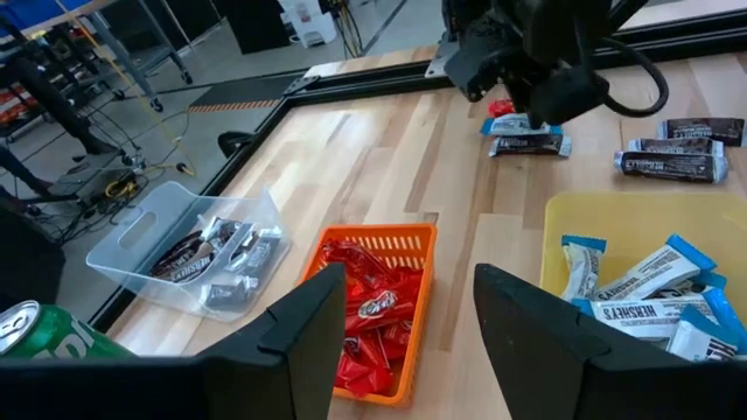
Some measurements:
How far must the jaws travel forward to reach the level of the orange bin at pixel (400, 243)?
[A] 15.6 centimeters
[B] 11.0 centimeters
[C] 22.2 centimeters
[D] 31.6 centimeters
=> C
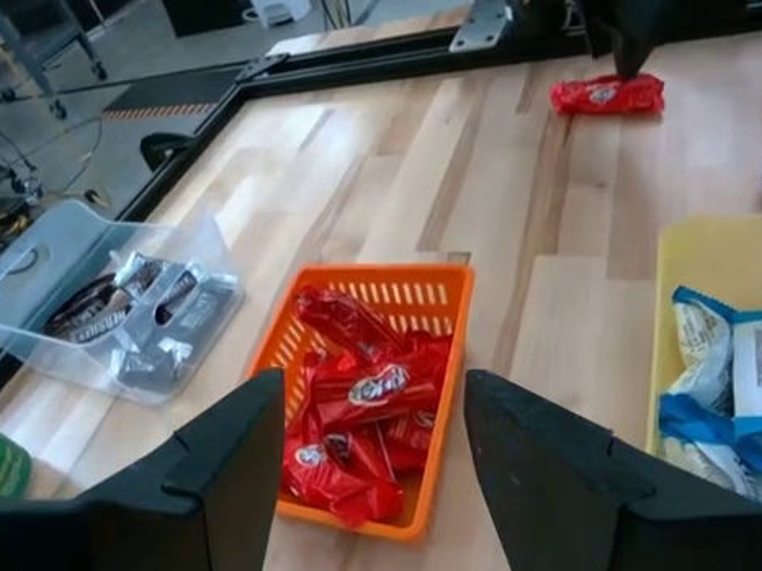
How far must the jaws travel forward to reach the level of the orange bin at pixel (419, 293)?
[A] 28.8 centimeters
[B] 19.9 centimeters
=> B
